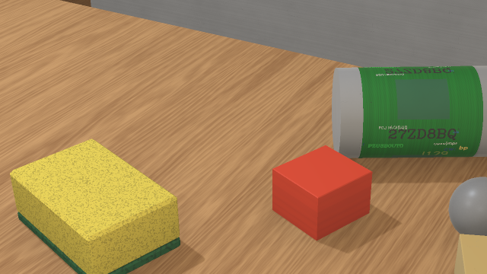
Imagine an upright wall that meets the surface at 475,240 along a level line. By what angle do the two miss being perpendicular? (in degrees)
0°

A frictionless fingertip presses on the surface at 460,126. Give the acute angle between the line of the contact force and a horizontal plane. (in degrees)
10°

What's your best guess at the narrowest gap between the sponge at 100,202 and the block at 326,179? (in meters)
0.067 m

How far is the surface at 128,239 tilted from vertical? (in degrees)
0°

